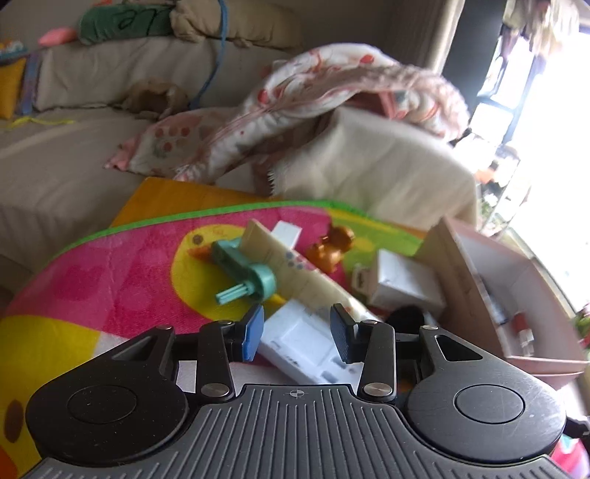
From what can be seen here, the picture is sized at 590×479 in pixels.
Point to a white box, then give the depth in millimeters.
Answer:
(402, 283), 227 millimeters

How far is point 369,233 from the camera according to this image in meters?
0.341

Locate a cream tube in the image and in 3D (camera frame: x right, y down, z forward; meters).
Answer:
(295,268), at (0.000, 0.019, 0.202)

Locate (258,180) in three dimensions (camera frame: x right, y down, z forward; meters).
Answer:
(-0.050, -0.085, 0.367)

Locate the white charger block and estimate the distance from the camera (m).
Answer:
[305,342], 0.175 m

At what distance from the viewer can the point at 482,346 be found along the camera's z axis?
16.5 centimetres

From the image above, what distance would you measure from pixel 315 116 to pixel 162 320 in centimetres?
31.3

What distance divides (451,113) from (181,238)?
0.447 m

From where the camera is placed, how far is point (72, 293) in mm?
156

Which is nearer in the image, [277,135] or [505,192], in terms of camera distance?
[277,135]

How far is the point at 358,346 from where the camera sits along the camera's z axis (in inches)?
3.77

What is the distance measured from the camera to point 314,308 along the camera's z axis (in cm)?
19.7

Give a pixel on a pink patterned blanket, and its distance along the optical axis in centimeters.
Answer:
(313, 95), 33.8 centimeters

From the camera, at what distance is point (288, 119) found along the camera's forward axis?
35.3 centimetres

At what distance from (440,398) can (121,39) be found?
1129 millimetres

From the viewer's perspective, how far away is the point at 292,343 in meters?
0.171

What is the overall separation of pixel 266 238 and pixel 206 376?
0.488 ft

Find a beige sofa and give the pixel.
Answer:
(74, 147)

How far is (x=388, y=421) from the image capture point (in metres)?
0.049

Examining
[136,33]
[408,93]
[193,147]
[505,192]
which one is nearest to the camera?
[408,93]

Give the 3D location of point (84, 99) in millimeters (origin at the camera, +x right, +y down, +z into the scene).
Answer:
(-792, -542, 701)

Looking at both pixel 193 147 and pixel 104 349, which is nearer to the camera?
pixel 104 349

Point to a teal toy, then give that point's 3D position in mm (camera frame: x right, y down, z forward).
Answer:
[243,274], at (-39, 24, 206)
